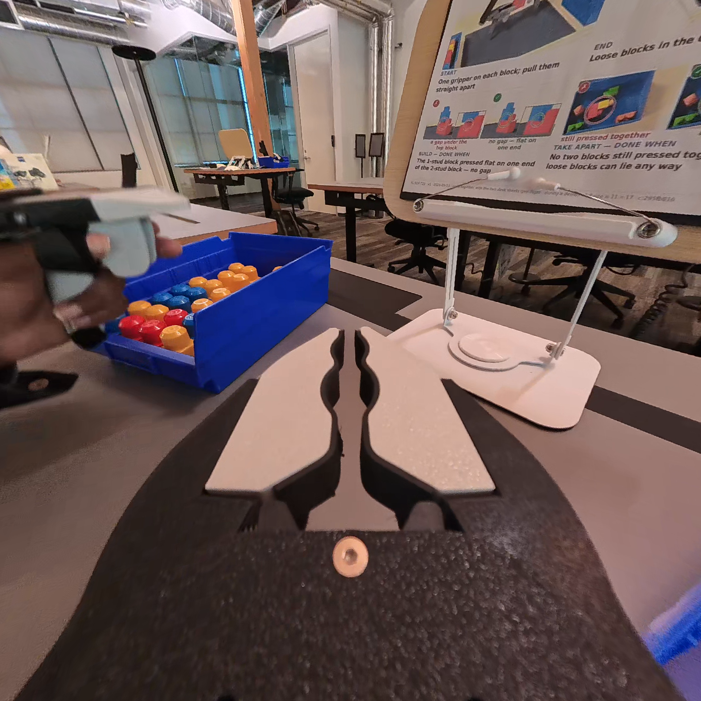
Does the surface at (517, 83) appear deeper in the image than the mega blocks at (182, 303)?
no
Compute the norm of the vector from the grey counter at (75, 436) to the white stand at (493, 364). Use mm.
433 millimeters
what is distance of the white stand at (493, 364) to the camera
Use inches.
13.4 inches
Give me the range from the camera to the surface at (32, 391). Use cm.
27.6 centimeters
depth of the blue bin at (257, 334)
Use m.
0.354 meters
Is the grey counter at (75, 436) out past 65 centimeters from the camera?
no
